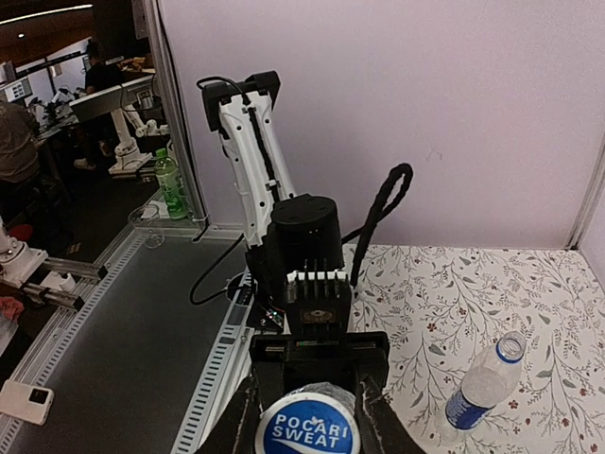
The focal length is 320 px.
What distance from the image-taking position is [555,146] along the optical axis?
1.843ft

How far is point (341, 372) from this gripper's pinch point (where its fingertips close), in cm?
11.6

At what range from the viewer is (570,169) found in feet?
1.906

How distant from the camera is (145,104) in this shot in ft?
2.750

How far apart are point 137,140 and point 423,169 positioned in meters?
1.101

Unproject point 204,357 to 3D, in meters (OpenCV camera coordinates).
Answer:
(-0.176, 0.234, 0.520)

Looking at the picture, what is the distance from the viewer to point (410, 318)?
0.557 m

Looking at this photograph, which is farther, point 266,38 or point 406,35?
point 266,38

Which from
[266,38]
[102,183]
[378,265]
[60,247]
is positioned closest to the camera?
[266,38]

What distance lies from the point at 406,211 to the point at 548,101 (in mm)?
423

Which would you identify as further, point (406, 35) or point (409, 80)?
point (409, 80)

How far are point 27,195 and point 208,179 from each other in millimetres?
2928

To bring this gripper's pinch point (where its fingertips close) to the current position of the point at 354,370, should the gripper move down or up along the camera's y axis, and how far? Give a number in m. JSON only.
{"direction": "down", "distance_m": 0.042}

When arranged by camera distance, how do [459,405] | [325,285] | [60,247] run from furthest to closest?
[60,247]
[459,405]
[325,285]

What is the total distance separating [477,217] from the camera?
2.316 ft

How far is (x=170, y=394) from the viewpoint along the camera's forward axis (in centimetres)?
45.6

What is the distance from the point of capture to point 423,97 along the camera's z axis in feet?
1.900

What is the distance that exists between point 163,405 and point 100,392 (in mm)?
137

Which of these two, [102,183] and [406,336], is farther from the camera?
[102,183]

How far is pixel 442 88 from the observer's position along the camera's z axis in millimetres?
559

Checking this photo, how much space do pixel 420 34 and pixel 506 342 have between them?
536mm

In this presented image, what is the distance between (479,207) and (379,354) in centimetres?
62.7

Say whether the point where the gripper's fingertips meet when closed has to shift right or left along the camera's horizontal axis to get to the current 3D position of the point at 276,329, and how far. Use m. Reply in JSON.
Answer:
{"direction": "left", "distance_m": 0.051}

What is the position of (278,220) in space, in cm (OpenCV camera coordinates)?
(-2.1, -0.3, 26.0)

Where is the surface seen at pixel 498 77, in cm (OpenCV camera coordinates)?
(39.0, -29.6, 51.6)

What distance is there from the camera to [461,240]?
75.2 cm

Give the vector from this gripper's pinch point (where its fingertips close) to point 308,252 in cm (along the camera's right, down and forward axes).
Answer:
(0.2, -3.1, 16.4)
